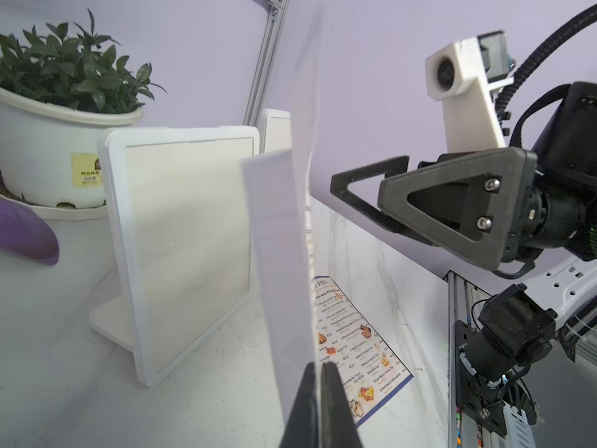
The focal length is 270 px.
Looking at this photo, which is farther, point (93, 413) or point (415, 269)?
point (415, 269)

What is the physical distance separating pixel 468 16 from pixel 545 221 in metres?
0.602

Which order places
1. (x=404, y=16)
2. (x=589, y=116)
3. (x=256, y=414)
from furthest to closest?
(x=404, y=16)
(x=256, y=414)
(x=589, y=116)

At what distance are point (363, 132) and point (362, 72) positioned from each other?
0.137 meters

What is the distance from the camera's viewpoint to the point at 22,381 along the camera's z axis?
0.808 feet

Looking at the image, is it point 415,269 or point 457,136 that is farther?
point 415,269

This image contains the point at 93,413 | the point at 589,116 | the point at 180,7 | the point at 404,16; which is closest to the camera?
the point at 589,116

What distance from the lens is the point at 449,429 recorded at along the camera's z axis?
33.1 cm

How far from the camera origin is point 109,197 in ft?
0.641

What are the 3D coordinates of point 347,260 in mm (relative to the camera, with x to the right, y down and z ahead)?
(106, 74, 563)

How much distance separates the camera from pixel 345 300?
17.96 inches

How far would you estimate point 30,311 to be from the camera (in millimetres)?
293

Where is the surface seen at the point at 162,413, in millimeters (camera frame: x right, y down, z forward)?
(-123, 162, 257)

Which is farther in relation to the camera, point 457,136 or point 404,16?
point 404,16

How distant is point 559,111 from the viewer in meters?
0.164

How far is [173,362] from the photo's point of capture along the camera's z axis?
11.24 inches

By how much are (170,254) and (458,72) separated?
26.2cm

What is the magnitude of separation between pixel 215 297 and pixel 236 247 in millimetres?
61

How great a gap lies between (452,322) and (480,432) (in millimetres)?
203

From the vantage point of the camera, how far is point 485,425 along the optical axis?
34.6cm

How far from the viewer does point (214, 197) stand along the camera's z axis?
0.928ft

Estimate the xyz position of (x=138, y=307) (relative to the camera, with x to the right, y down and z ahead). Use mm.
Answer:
(-128, 63, 230)

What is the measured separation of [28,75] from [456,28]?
28.84 inches
